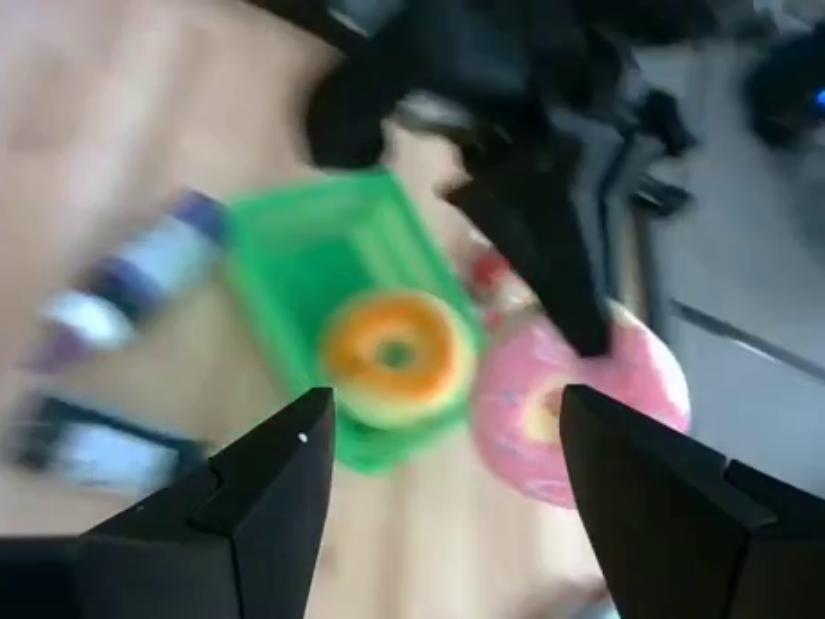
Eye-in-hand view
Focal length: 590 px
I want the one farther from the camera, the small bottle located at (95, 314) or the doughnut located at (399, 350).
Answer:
The doughnut
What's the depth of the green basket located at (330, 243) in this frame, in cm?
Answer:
37.8 centimetres
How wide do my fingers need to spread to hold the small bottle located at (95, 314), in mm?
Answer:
37 millimetres
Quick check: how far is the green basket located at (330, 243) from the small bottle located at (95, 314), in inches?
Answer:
6.0 inches
